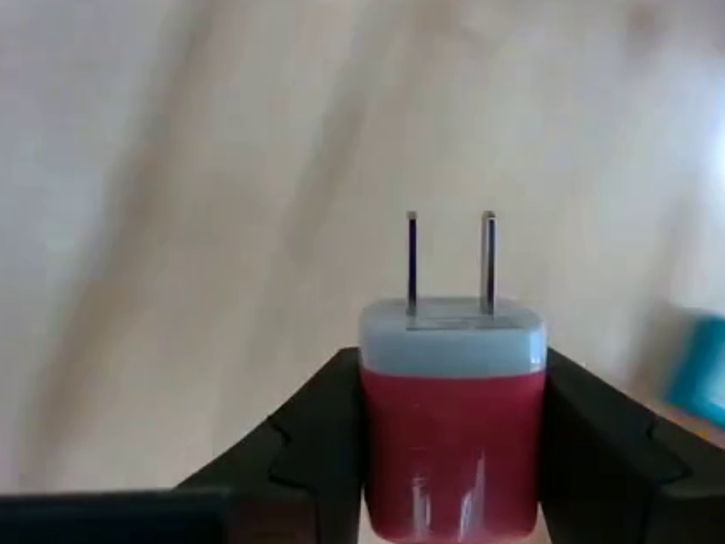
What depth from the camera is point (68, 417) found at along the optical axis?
0.150 m

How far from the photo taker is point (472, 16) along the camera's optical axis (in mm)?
166

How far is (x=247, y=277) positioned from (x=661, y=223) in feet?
0.479

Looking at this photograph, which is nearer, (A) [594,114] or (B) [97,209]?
(B) [97,209]

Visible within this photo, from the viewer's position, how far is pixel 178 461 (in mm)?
159

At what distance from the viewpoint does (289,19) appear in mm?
154

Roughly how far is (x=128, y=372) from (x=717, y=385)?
7.54 inches

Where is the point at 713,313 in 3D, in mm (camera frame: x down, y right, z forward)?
(16, 137, 209)

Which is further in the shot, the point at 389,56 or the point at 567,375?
the point at 389,56

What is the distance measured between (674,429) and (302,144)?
4.71 inches

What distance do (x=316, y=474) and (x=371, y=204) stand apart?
0.366ft

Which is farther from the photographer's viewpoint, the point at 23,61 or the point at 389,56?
the point at 389,56

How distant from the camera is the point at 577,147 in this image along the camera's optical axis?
0.599 feet

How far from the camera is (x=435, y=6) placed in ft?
0.531

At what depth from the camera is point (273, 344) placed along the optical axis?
0.163 meters

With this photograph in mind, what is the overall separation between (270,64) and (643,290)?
0.484 ft

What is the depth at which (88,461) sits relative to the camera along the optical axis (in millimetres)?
153

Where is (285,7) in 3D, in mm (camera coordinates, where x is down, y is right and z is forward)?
(-70, -20, 153)

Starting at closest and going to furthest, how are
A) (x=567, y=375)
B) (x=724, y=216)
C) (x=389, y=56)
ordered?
(x=567, y=375) → (x=389, y=56) → (x=724, y=216)

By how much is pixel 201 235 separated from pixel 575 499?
0.375 feet

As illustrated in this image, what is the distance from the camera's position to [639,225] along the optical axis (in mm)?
194

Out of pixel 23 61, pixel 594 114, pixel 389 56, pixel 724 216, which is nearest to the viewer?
pixel 23 61

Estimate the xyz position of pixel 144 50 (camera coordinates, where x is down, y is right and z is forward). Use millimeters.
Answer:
(-55, -54, 146)
